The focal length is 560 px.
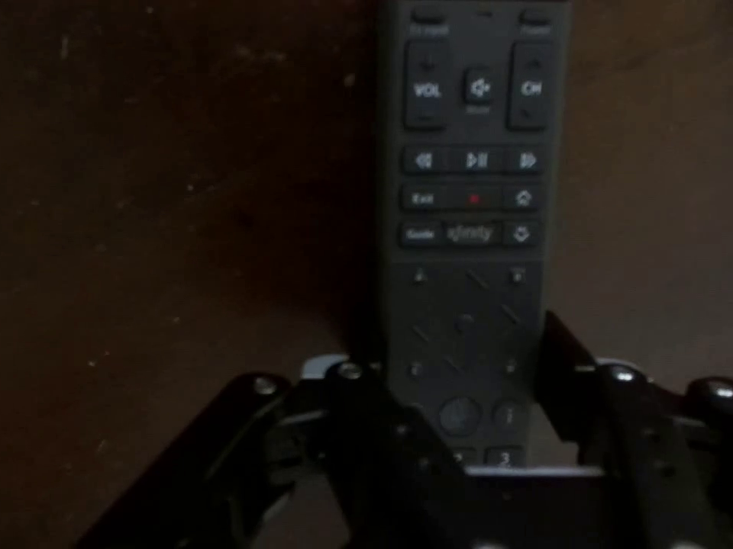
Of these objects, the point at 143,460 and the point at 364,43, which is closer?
the point at 364,43

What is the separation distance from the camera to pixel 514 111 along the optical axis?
13.4 cm

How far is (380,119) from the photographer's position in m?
0.137

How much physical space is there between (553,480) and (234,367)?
10.3 cm

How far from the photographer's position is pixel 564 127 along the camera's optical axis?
0.163 meters

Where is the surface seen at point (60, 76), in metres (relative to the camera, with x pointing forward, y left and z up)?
(0.134, 0.075, 0.048)

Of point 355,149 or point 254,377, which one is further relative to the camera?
point 355,149

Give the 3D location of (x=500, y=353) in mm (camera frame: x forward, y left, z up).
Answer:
(149, -35, -21)

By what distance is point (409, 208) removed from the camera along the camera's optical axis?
136 mm

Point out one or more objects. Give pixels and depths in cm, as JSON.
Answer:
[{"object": "grey remote control", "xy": [473, 229], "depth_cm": 14.0}]

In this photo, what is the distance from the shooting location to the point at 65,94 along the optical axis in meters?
0.136

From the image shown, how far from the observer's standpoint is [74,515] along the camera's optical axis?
177mm

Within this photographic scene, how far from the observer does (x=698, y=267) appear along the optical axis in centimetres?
18.8

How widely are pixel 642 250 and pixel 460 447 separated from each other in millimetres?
88

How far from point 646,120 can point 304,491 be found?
159mm

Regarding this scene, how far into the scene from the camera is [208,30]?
0.137 metres

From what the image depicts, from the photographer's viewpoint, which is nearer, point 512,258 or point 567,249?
point 512,258

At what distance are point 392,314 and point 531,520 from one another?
0.218 feet
